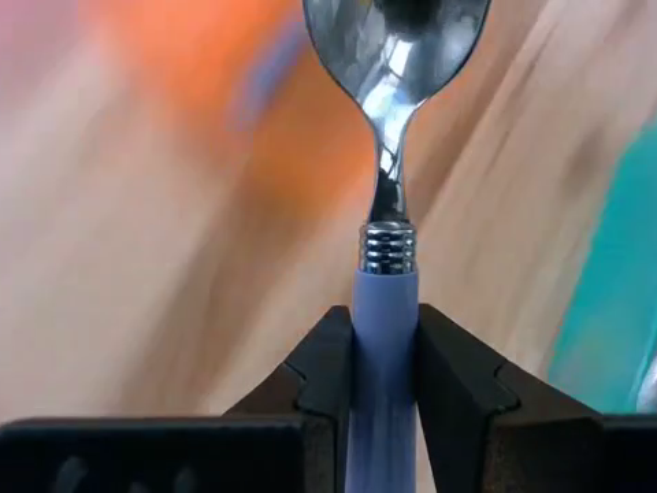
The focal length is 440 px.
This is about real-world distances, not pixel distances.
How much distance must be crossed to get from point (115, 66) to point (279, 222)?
0.369 feet

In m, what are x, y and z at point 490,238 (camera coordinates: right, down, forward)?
(0.085, -0.004, 0.229)

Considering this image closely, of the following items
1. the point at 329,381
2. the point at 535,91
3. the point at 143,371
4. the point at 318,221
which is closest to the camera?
the point at 329,381

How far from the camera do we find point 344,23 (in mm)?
88

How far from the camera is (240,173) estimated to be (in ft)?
0.716

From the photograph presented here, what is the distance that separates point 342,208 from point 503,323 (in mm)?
99

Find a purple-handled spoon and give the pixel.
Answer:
[390, 82]

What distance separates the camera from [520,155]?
242mm

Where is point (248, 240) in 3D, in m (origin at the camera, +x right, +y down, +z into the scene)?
(-0.038, -0.003, 0.212)

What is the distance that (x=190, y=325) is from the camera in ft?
0.659

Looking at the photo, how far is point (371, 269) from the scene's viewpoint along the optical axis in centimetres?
9.0

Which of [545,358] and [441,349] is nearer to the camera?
[441,349]

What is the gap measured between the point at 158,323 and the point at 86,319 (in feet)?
0.098

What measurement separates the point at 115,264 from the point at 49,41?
0.117m

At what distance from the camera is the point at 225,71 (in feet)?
0.750

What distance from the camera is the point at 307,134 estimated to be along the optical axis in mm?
227

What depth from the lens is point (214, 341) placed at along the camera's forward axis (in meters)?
0.201

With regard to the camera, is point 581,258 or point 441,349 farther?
point 581,258
